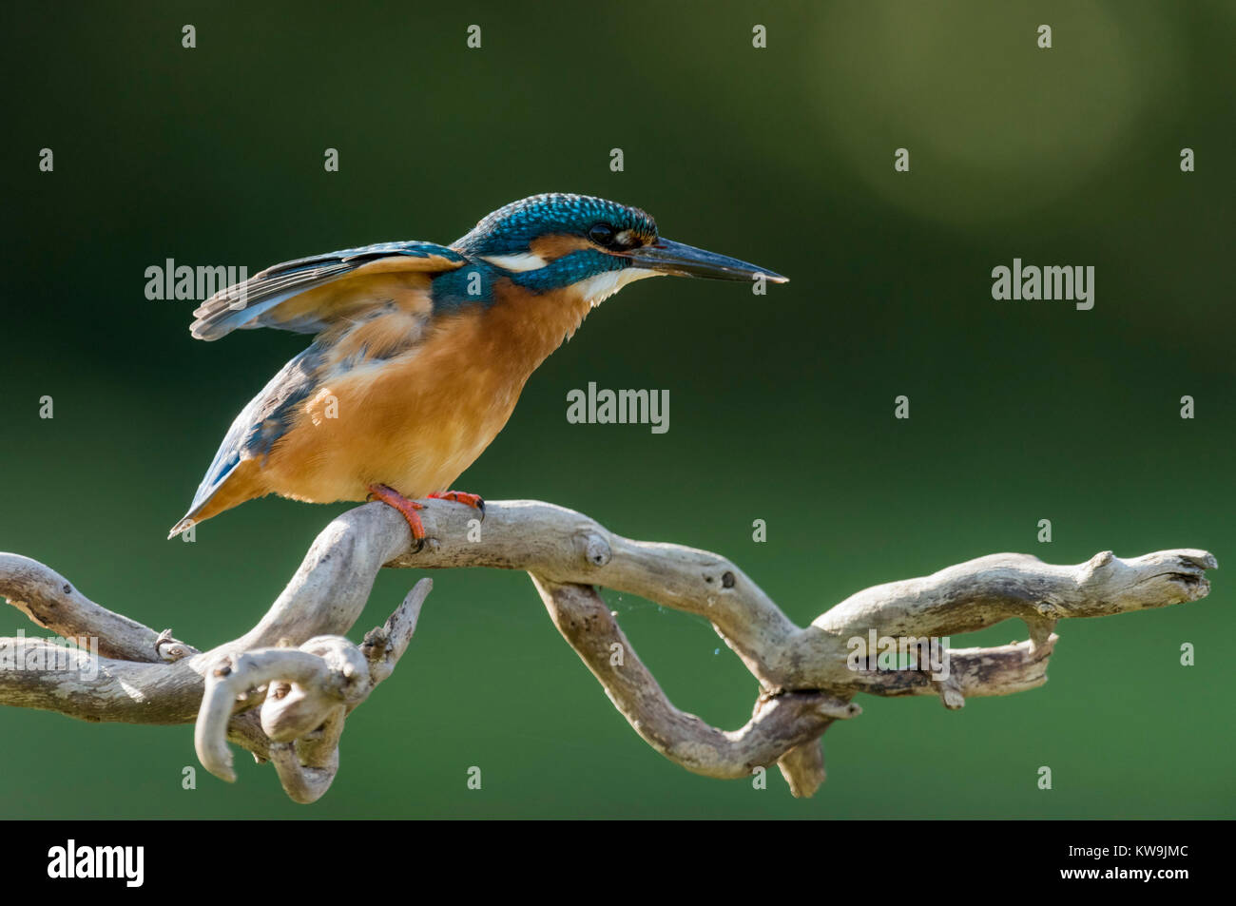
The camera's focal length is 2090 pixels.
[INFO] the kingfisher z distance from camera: 47 centimeters.
